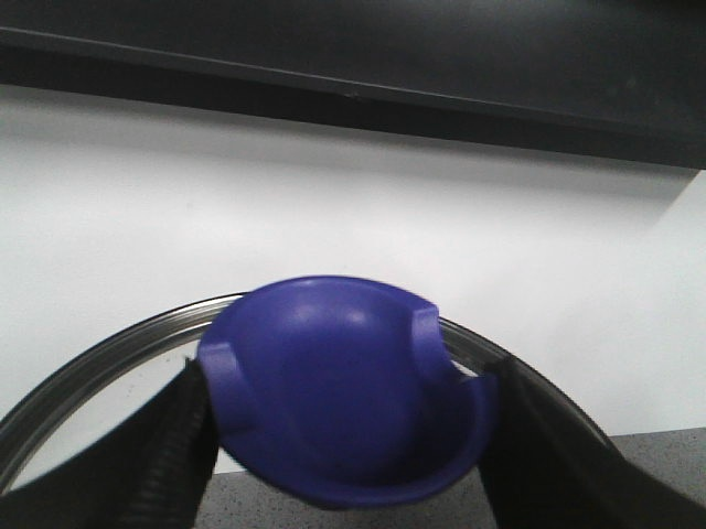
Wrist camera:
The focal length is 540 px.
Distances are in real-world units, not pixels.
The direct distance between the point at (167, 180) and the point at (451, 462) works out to 25.2 cm.
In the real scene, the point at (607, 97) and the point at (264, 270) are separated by 22.1 cm, point to point.
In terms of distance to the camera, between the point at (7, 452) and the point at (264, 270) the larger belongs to the point at (264, 270).
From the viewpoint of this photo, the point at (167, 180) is 30.4 cm away.
